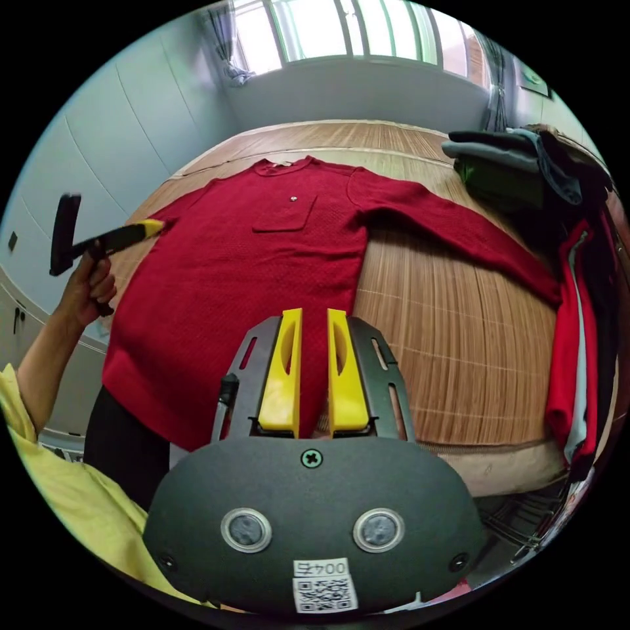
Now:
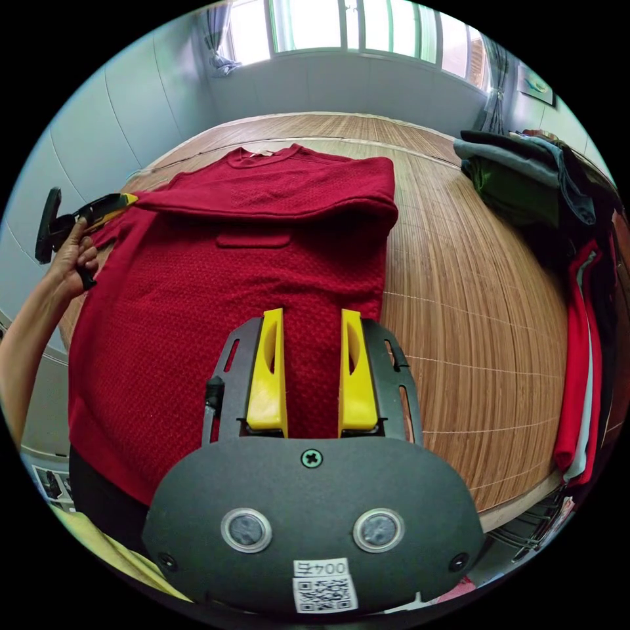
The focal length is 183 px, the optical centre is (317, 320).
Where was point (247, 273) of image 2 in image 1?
[275, 248]
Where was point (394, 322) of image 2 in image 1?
[372, 275]
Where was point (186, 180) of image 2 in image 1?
[219, 185]
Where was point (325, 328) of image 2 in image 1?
[323, 277]
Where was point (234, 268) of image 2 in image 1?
[266, 245]
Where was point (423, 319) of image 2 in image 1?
[394, 274]
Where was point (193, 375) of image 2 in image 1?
[235, 308]
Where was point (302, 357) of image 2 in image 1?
[308, 293]
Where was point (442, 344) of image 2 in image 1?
[408, 291]
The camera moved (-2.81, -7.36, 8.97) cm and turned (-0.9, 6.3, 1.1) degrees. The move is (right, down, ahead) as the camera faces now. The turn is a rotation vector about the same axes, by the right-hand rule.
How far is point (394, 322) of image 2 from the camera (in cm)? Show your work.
Match in image 1: (372, 275)
Lens distortion: small
With the camera's turn undone = (372, 275) rotated by (0.9, -6.3, -1.1) degrees = (350, 272)
Shift in y = 272 − 322 = -50 px
Pixels from centre = 272 − 320 = -48 px
Depth = (focal length × move down − pixels from centre × move ahead) / shift = (183 × (-7.36) − (-48) × 8.97) / (-50) = (-1346.88 − (-430.56)) / (-50) = -916.32 / (-50) = 18.3 cm
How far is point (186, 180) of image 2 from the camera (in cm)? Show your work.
Match in image 1: (219, 185)
Lens distortion: too large to triangulate
Depth ≈ 32.4 cm
